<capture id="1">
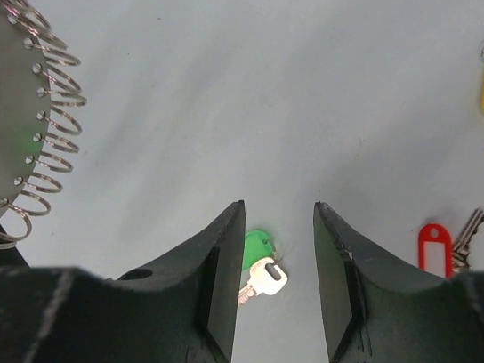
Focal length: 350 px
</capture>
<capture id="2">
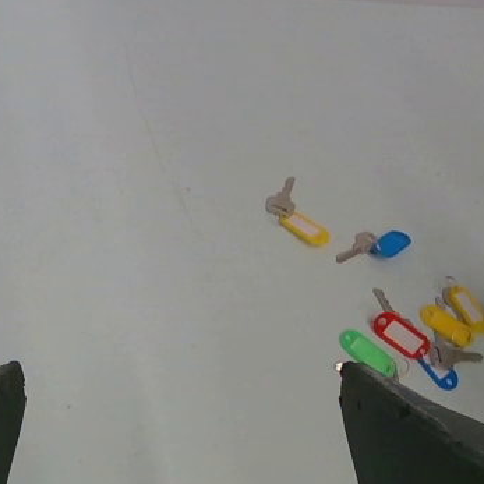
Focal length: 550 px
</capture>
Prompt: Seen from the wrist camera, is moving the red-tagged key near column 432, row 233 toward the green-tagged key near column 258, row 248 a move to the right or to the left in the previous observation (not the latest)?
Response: left

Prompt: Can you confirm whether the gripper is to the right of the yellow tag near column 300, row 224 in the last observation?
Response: no

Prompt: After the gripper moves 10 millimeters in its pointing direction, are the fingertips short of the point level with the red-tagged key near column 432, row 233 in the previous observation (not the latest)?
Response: yes

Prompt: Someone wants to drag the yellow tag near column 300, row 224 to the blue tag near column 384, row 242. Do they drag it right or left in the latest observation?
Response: right

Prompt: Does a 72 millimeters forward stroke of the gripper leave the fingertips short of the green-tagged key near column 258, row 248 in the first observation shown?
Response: no

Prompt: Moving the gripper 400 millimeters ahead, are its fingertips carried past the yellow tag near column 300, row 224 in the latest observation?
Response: yes

